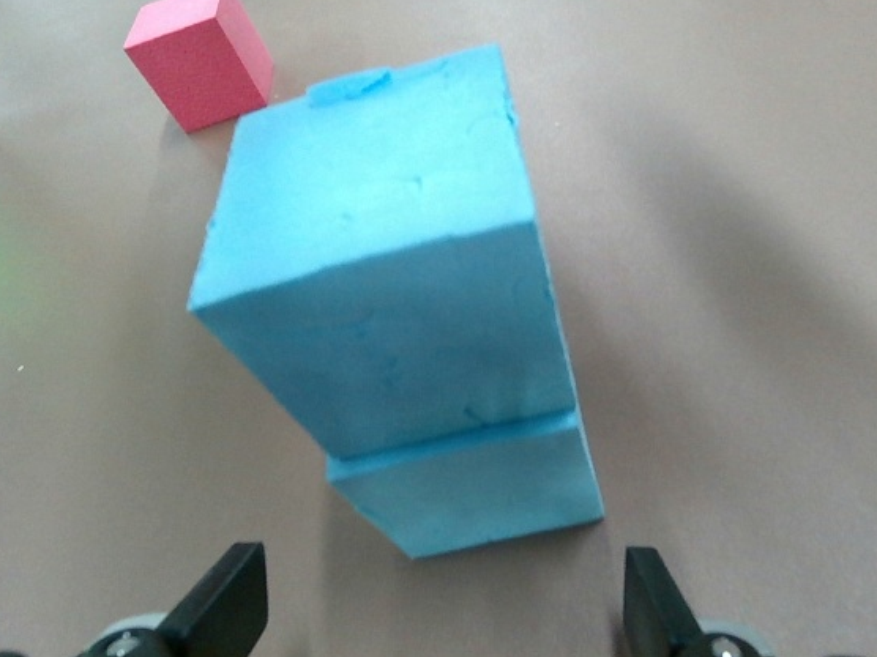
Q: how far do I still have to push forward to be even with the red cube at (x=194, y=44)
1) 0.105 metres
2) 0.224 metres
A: 2)
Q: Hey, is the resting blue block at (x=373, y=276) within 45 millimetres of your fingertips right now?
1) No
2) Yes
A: 1)
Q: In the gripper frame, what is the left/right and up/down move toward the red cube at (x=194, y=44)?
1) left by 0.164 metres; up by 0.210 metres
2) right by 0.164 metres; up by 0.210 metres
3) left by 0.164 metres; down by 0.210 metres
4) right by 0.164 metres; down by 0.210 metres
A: 1)
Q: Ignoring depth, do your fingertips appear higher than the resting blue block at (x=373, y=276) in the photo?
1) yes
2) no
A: 2)
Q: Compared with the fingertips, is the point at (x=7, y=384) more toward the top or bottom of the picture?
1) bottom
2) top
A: 2)
